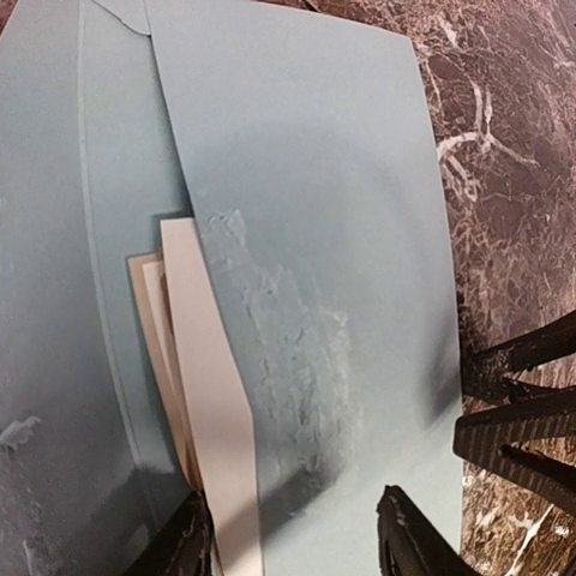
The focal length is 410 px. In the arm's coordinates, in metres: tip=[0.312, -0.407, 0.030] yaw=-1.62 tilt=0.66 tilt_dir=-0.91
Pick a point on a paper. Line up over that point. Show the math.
Paper: pixel (219, 408)
Going straight down, the gripper lands at: (278, 491)
Gap right in the image ≈ -0.015 m
Gap up in the image ≈ 0.026 m
Image right, in the arm's axes = (cos(yaw), sin(yaw)) = (cos(-1.62), sin(-1.62)) = (-0.049, -0.999)
Image up, in the arm's axes = (-sin(yaw), cos(yaw)) = (0.999, -0.049)
Move = gap right × image right + gap up × image up = -0.015 × (-0.049, -0.999) + 0.026 × (0.999, -0.049) = (0.027, 0.014) m
Goal = tip + move = (0.312, -0.407) + (0.027, 0.014) = (0.339, -0.393) m
Distance to move = √(0.027² + 0.014²) = 0.030 m
Lined up to begin with (within 0.02 m)? 0.030 ≥ 0.02, so no
